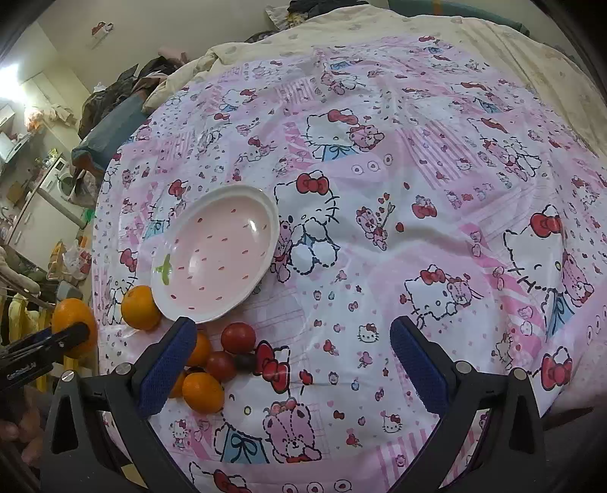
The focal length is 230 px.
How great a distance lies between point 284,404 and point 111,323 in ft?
0.985

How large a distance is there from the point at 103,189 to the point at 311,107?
0.514 m

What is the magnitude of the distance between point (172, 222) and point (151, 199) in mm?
112

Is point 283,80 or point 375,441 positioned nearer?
point 375,441

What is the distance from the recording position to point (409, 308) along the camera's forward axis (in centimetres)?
17.9

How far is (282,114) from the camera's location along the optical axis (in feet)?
1.302

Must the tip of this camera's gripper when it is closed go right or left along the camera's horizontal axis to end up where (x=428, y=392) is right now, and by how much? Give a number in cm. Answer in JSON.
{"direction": "right", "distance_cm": 4.8}

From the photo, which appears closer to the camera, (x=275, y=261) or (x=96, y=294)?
(x=275, y=261)

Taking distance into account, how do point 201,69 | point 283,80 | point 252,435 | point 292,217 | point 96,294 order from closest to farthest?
point 252,435, point 292,217, point 96,294, point 283,80, point 201,69

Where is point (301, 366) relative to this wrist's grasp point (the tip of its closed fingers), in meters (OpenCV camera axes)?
(0.005, 0.060, 0.053)

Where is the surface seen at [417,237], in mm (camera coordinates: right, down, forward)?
(127, -16, 217)

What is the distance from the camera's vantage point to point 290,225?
0.276 m

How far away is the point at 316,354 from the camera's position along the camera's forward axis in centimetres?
18.2

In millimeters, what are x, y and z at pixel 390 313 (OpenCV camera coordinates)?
(82, 51, 183)

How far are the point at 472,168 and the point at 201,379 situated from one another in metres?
0.378

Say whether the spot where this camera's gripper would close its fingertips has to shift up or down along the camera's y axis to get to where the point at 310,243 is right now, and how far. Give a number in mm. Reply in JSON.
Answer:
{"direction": "up", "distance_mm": 46}

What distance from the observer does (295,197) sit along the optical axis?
0.282m

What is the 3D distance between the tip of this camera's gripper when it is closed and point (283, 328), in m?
0.094

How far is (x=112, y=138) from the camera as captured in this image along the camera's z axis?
17.58 inches

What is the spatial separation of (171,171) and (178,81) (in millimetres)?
597

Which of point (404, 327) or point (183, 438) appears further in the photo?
point (183, 438)

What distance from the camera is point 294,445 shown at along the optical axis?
5.70 inches

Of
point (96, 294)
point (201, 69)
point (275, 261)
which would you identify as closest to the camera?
point (275, 261)

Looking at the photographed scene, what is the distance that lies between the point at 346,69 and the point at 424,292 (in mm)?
512

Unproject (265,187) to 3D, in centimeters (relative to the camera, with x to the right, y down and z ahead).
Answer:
(-4.1, -9.2, 32.0)

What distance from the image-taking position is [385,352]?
0.543ft

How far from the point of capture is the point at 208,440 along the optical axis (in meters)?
0.166
